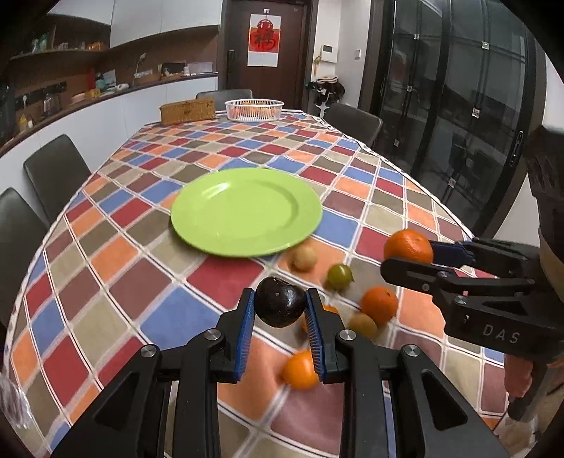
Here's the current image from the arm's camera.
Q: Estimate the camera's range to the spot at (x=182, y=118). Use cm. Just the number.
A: 77.4
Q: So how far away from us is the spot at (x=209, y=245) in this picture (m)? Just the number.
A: 0.239
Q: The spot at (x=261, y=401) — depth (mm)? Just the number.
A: 139
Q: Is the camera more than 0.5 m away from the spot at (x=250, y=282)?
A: No.
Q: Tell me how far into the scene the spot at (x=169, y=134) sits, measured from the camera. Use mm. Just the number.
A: 658
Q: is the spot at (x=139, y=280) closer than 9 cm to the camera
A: No.
